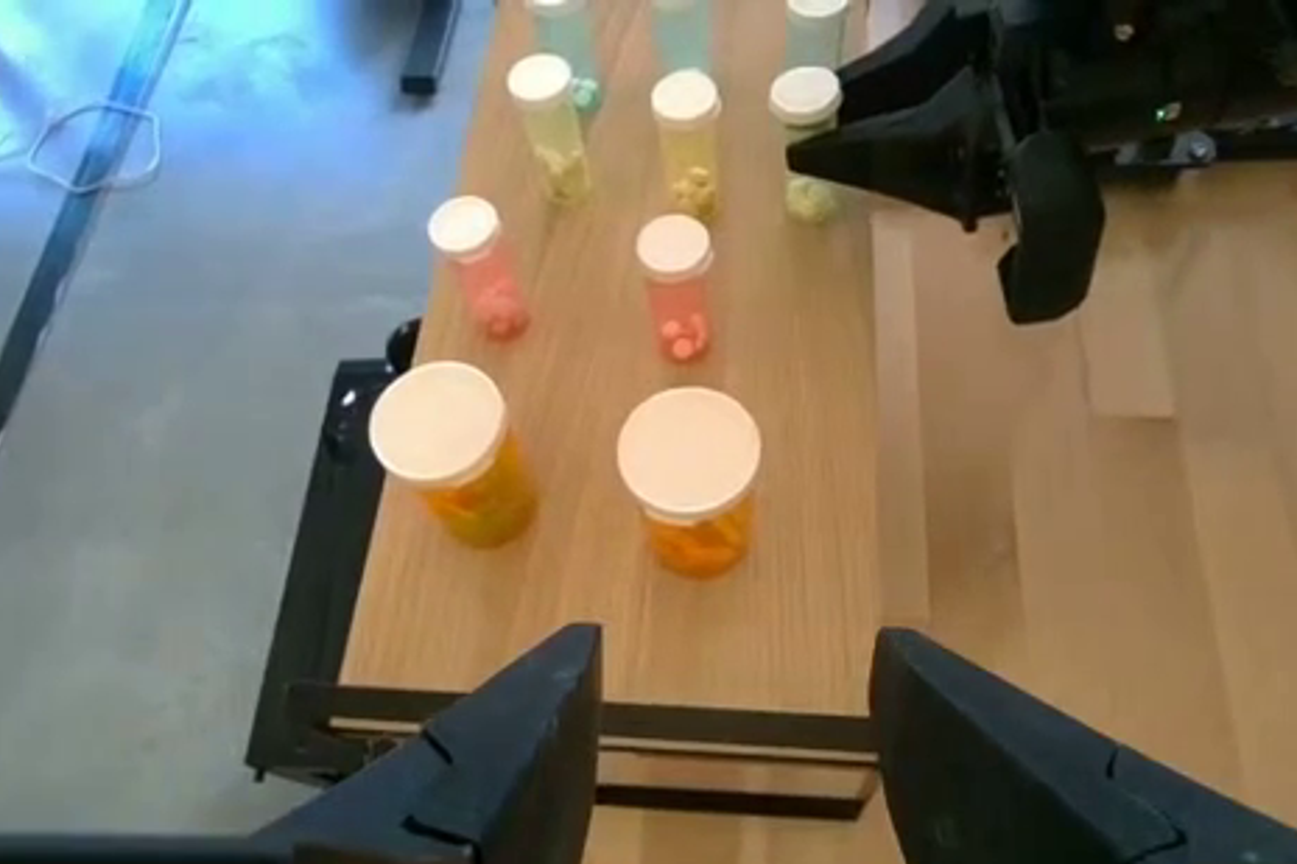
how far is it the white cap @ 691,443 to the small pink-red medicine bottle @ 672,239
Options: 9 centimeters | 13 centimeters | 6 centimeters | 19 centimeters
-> 9 centimeters
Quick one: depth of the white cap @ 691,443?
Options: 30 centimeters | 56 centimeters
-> 30 centimeters
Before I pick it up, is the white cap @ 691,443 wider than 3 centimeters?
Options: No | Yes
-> Yes
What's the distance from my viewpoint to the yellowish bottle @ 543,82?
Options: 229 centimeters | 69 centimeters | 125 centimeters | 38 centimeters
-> 38 centimeters
